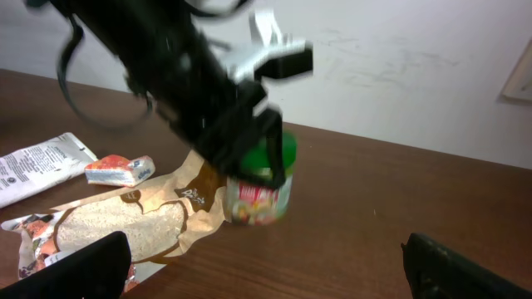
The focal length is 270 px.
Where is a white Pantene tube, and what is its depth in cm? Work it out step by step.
Position in the image: (43, 164)
Endpoints: (33, 146), (50, 186)
Size in the image = √((50 − 33)² + (186 − 146)²) = 43 px
Physical size ≈ 5.9 cm
Distance = focal length × physical size ÷ size in the image = 270 × 5.9 ÷ 43 = 37.0 cm
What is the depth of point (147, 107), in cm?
58.9
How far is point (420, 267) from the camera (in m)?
0.084
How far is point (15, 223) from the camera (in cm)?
27.1
